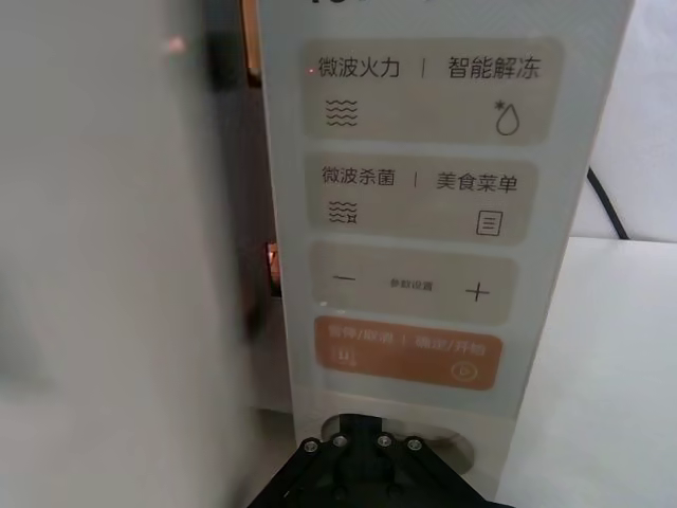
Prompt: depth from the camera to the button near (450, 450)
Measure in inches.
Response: 6.1 in or so.

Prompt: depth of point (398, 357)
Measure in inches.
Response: 5.4 in or so.

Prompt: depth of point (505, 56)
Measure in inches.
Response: 3.6 in or so.

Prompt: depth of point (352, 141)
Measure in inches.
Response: 4.2 in or so.

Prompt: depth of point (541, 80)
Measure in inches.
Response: 3.6 in or so.

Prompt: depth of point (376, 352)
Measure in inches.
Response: 5.4 in or so.

